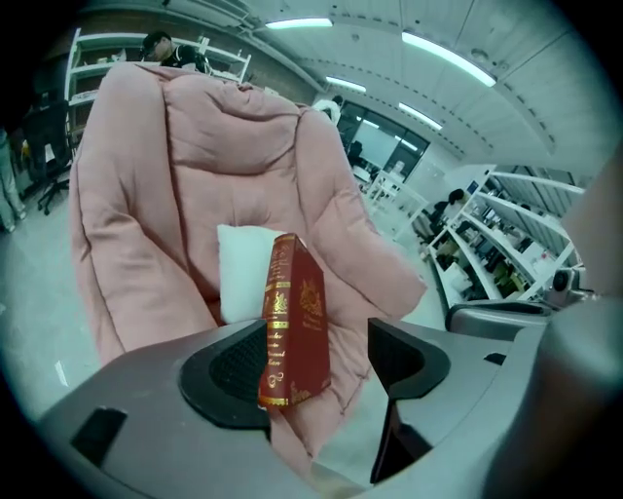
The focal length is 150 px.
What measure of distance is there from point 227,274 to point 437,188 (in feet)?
19.488

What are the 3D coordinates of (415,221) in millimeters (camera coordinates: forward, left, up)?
(3465, -2694, 742)

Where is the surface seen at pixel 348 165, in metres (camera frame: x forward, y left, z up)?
(0.441, -0.114, 0.278)

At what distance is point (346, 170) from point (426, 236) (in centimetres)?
342.7

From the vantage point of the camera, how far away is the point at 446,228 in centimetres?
206.6

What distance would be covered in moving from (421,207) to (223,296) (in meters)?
2.320

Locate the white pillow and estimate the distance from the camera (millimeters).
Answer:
(240, 264), 268 millimeters

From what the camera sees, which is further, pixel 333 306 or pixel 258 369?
pixel 333 306

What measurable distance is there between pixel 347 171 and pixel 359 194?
0.086 metres

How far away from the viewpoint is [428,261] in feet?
7.047

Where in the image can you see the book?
(297, 323)

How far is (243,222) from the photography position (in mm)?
341

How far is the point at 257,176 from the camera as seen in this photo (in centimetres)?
35.8

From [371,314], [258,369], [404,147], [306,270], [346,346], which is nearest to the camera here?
[258,369]

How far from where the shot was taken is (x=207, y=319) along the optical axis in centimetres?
17.4

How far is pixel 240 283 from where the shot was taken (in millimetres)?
259

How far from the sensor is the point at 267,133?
304mm

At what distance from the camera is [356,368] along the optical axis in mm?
300

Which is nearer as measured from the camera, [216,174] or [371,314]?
[216,174]
